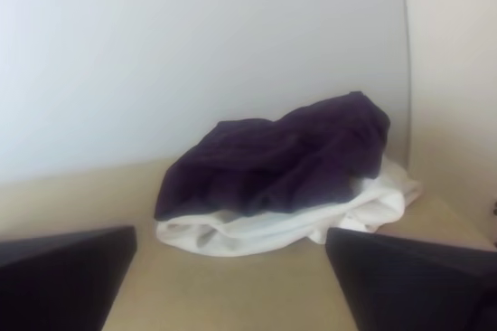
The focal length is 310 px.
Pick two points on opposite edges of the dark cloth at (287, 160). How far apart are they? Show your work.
Actual size ≈ 25.6 cm
Edges: (161, 189), (386, 138)
Size in the image = √((386 - 161)² + (189 - 138)²) = 231 px
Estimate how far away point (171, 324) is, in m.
0.221
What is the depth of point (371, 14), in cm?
66.6
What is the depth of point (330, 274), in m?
0.250
